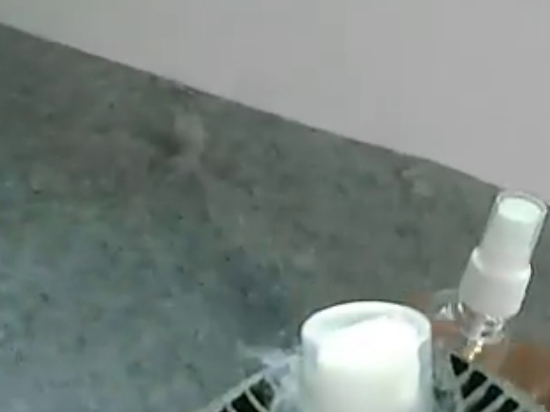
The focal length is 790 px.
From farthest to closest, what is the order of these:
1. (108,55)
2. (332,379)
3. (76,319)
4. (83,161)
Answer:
1. (108,55)
2. (83,161)
3. (76,319)
4. (332,379)

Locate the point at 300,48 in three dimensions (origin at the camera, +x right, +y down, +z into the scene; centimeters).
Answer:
(1.5, -9.1, 46.8)

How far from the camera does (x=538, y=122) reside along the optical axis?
488mm

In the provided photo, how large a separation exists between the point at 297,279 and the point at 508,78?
0.589 ft

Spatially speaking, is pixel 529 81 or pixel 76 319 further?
pixel 529 81

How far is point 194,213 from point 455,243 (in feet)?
0.53

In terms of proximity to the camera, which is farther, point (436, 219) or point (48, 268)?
point (436, 219)

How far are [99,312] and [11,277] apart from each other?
41 mm

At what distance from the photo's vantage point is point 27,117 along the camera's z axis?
0.45 meters

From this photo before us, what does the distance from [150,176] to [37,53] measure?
0.11m

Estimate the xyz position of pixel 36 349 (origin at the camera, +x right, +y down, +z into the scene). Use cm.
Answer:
(-10.0, 6.1, 34.2)

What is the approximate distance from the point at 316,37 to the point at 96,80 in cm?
13.3

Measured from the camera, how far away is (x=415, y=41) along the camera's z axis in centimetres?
46.1

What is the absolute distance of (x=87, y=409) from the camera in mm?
328

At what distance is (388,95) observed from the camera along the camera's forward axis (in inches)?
19.04

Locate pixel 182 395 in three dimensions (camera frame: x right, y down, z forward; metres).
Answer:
(-0.040, 0.082, 0.346)

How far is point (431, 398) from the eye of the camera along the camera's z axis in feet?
0.38

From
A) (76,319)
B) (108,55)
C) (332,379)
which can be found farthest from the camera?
(108,55)

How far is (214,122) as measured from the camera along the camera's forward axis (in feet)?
1.62

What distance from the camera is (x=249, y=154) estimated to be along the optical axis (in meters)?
0.48

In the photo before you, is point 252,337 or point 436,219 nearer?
point 252,337

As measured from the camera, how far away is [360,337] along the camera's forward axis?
11.6 cm
